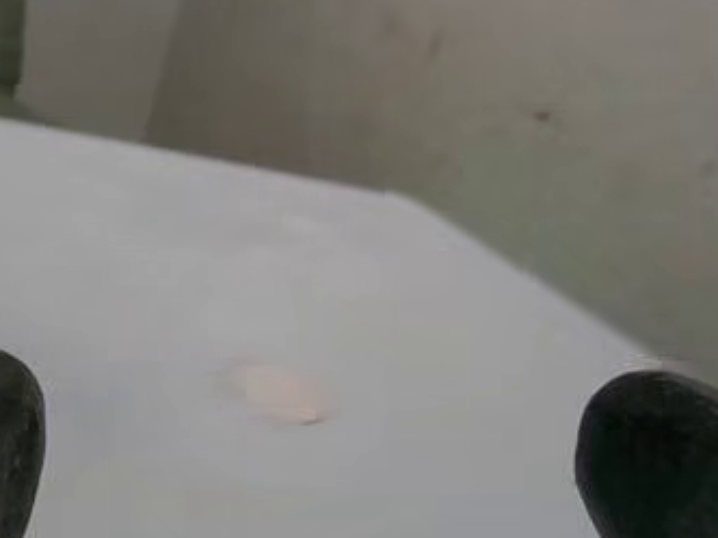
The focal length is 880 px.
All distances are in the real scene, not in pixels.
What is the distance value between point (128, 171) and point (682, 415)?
0.586 meters

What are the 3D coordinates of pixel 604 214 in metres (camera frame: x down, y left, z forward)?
(-0.057, -0.257, 0.983)

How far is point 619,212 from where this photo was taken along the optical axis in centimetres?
97.0

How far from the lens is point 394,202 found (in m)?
0.865

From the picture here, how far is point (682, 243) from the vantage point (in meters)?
0.929

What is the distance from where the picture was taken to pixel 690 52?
0.946 metres

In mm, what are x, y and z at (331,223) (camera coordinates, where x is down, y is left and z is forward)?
(-37, 24, 722)

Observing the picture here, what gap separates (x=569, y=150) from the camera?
3.342 ft

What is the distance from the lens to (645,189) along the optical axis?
956mm

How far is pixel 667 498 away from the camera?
0.293ft

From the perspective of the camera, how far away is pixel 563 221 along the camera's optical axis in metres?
1.015

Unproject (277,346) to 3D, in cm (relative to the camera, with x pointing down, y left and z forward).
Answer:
(3.7, 4.0, 42.3)

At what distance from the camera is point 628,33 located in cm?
98.8
